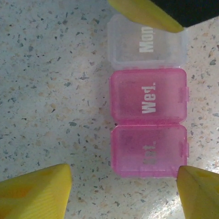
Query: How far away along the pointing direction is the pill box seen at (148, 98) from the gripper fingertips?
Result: 20 millimeters more.
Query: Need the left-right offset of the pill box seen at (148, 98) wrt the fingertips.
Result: Roughly 13 millimeters to the right.
